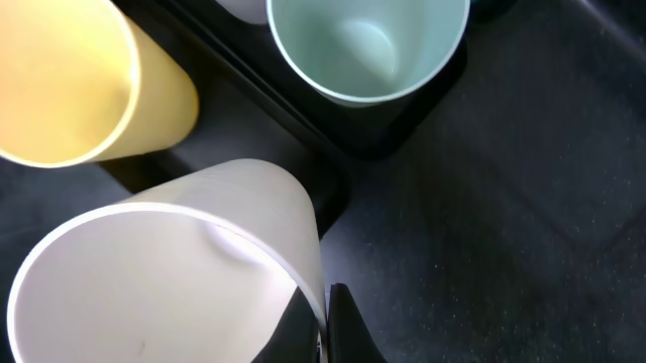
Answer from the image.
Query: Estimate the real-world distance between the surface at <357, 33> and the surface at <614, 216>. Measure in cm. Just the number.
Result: 19.7
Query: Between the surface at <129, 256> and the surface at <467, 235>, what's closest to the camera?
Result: surface at <129, 256>
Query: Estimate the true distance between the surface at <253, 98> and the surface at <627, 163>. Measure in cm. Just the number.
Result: 23.5
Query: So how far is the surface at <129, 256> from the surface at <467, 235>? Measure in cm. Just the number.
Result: 18.8
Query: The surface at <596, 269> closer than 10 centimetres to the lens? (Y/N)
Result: N
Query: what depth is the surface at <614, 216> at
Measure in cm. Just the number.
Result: 20.6
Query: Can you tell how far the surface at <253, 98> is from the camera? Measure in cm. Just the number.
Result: 20.8
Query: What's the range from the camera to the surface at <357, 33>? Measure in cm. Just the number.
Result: 20.0
